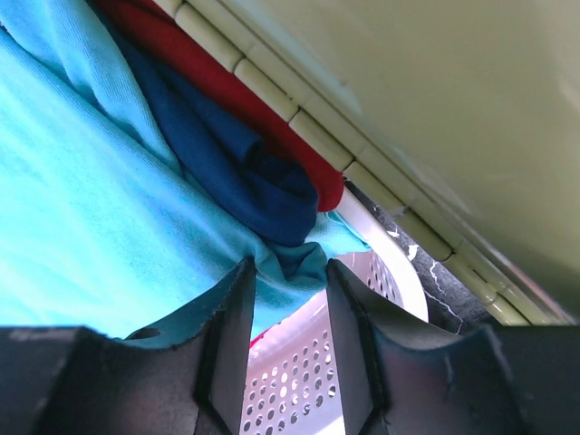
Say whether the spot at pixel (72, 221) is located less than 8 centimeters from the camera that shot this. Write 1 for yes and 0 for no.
0
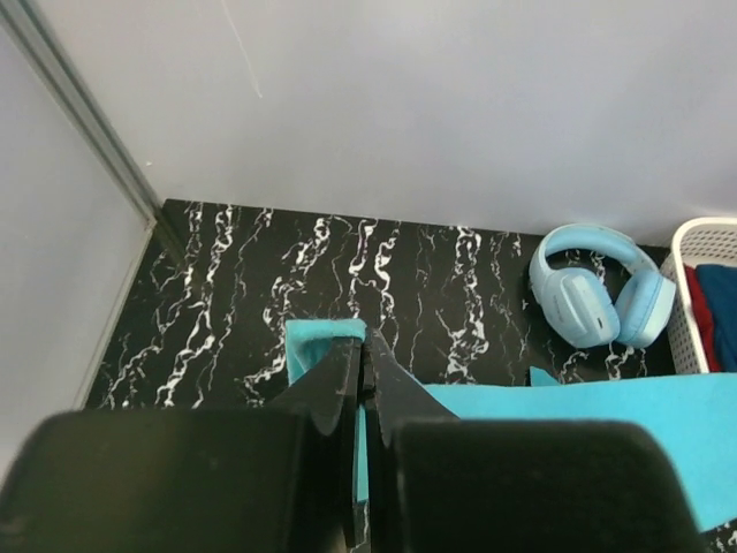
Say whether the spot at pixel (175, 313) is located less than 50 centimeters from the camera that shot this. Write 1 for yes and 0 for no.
0
